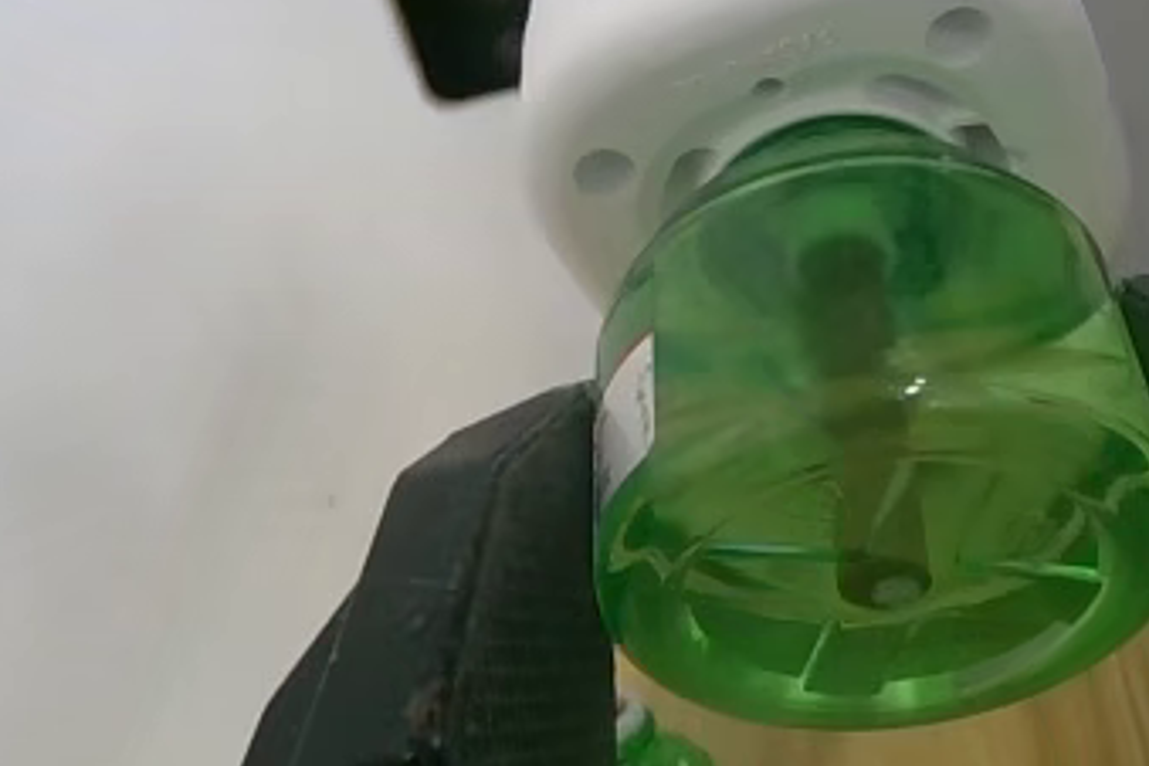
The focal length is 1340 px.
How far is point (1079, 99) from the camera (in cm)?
11.7
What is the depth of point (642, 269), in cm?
10.5
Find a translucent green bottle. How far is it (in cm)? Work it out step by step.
Location: (971, 537)
Edge pixels: (891, 123), (891, 723)
Apparent size = 723 − 123 = 600 px
Actual size ≈ 4.6 cm
Distance = focal length × actual size / apparent size = 1340 × 4.6 / 600 = 10.3 cm
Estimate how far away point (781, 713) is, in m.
0.101
